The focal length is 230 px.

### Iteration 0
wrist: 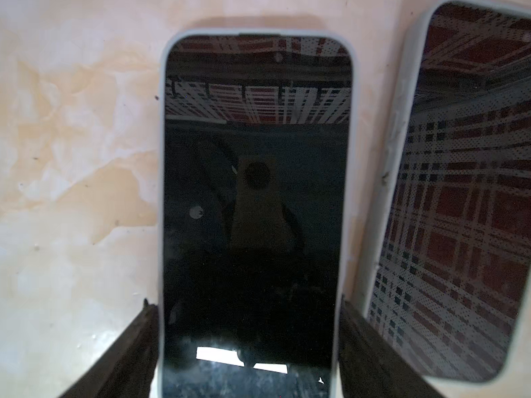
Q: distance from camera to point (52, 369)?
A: The depth is 9.4 cm.

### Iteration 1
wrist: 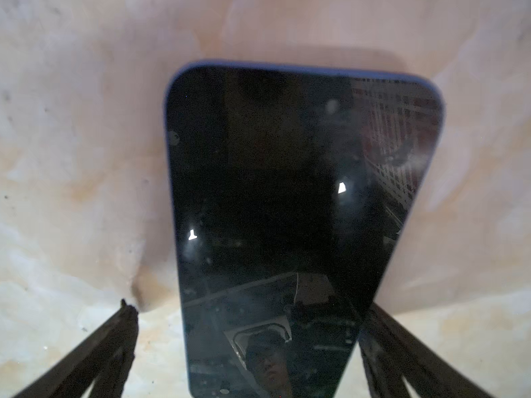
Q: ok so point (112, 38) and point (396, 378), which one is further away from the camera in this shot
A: Point (396, 378) lies farther out.

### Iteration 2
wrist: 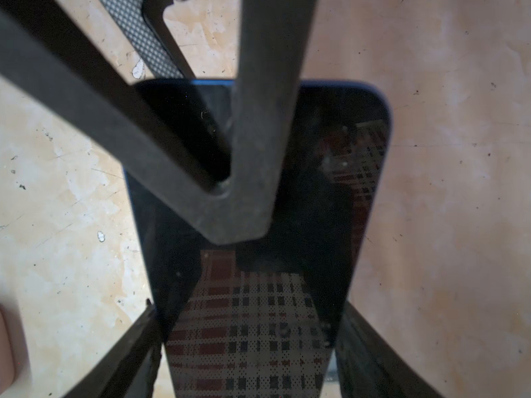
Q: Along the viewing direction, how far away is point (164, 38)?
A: Looks like 7.3 cm.
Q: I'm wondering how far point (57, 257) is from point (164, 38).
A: Looks like 18.4 cm.
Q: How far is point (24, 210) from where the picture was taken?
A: Its depth is about 16.3 cm.

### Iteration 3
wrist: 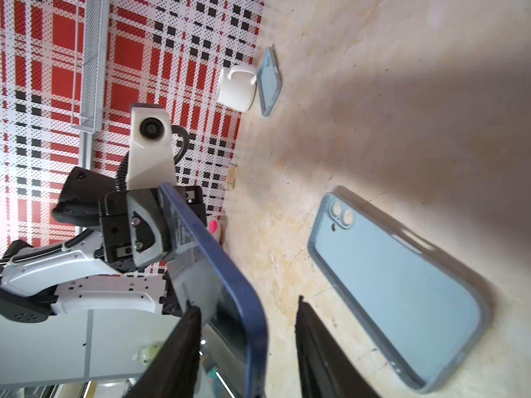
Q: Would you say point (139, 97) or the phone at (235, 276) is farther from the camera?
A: Point (139, 97) is farther.
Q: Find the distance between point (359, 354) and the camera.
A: Looks like 19.8 cm.
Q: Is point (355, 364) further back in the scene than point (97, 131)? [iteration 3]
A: no
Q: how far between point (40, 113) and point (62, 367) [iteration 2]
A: ~18.7 cm
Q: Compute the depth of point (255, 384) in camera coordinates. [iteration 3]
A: Roughly 7.1 cm from the viewpoint.
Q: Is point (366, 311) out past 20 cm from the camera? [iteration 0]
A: no
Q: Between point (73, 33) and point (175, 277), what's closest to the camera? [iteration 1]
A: It's point (73, 33).
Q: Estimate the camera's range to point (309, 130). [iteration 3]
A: Maybe 31.5 cm.
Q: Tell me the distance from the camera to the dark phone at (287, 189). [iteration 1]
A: About 6.4 cm from the camera.
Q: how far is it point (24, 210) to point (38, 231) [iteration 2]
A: They're about 2.0 cm apart.
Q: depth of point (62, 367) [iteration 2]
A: Maybe 16.6 cm.
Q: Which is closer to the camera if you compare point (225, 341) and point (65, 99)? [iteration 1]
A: Point (65, 99) is closer to the camera.
